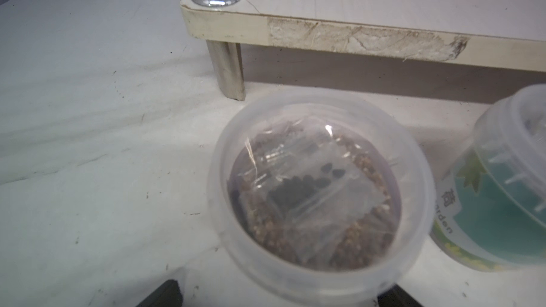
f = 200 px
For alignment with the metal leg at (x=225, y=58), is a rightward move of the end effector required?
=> no
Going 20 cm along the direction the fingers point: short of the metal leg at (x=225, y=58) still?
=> no
